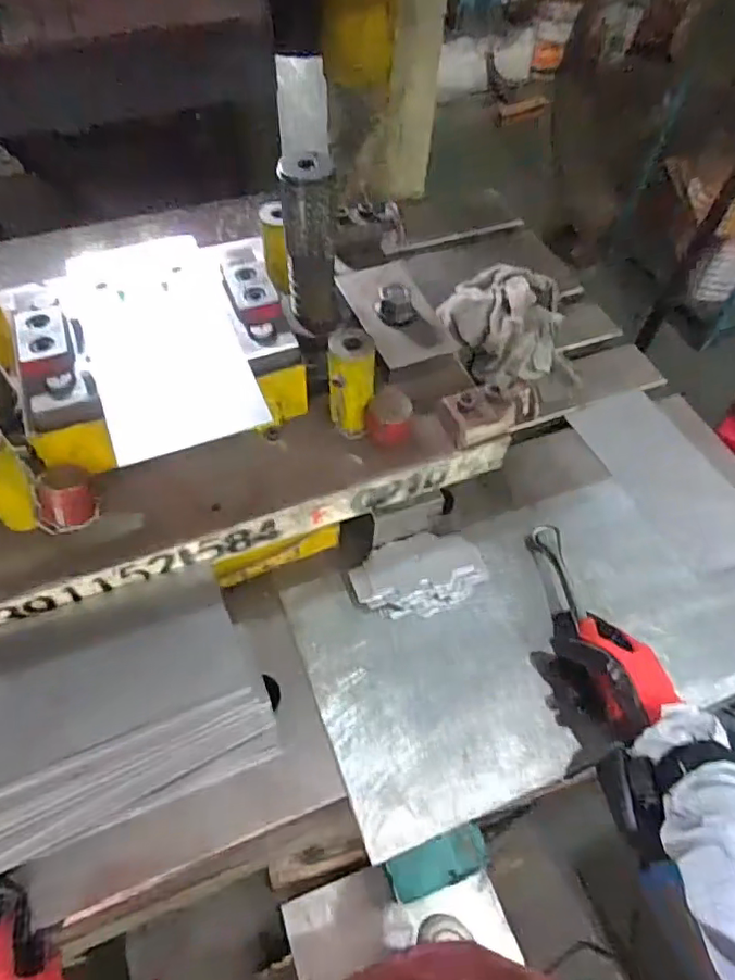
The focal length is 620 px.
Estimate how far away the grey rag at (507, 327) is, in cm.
82.6
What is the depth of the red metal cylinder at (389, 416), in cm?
57.2
